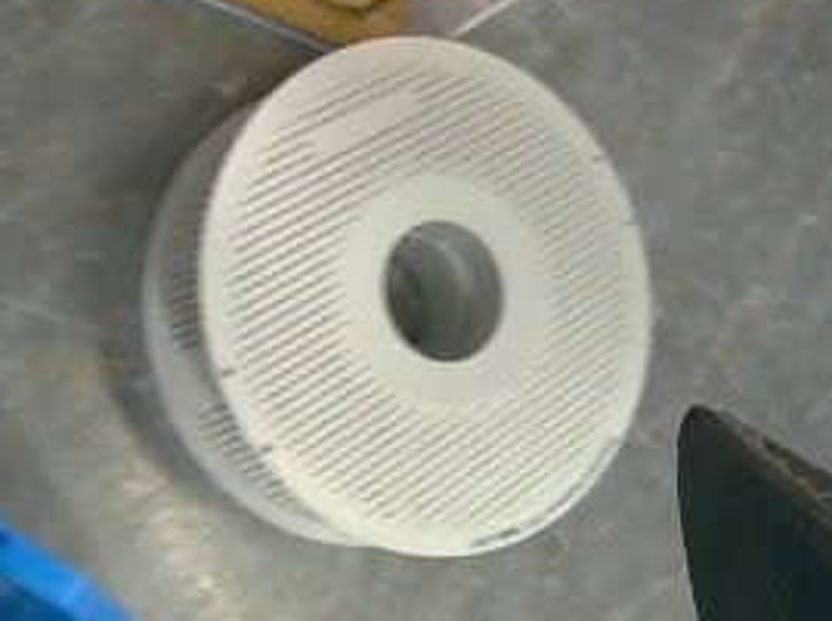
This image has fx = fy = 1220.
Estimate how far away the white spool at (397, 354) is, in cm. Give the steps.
Actual span ≈ 19.2 cm
Edge pixels: (397, 41), (397, 551)
Span in pixels = 551 − 41 = 510 px
Depth = focal length × actual span ÷ span in pixels = 1220 × 19.2 ÷ 510 = 45.9 cm
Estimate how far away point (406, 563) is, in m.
0.516
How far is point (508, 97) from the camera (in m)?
0.488
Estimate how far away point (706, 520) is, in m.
0.136
